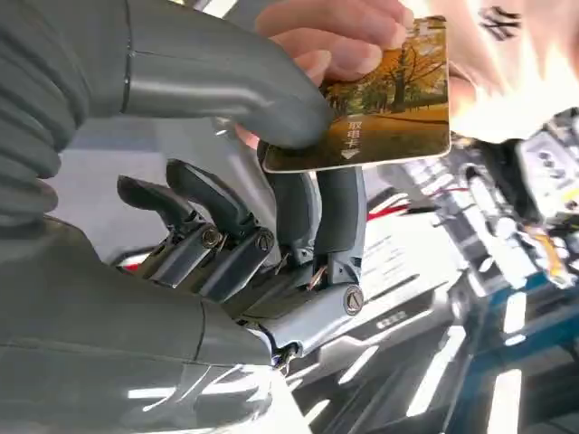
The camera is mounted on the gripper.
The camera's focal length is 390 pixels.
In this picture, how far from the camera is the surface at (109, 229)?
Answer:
2.86 m
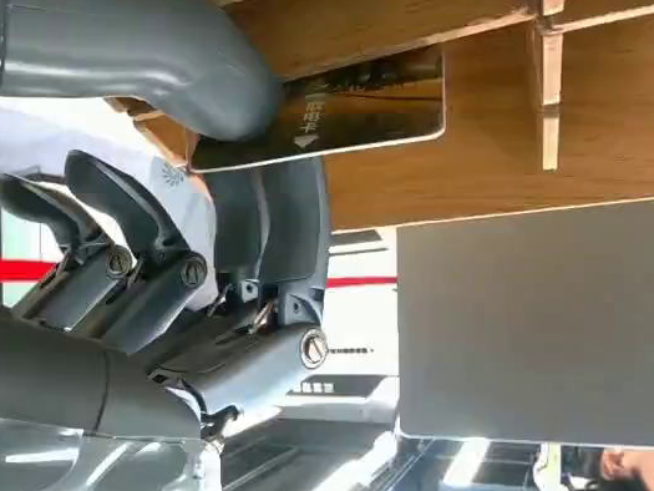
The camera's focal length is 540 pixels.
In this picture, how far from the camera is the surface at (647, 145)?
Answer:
0.15 m
